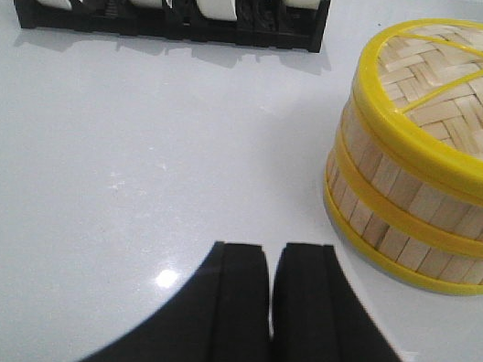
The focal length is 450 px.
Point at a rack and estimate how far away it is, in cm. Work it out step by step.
Position in the image: (266, 24)
Opposite edges: (17, 14), (327, 14)
Apparent span = 327 - 17 = 310 px
Actual span ≈ 40.4 cm
Depth = focal length · actual span / apparent span = 450 · 40.4 / 310 = 58.6 cm
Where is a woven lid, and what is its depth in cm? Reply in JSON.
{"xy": [459, 99], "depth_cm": 32.8}
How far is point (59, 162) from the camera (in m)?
0.438
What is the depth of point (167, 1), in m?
0.606
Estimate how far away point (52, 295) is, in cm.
34.3
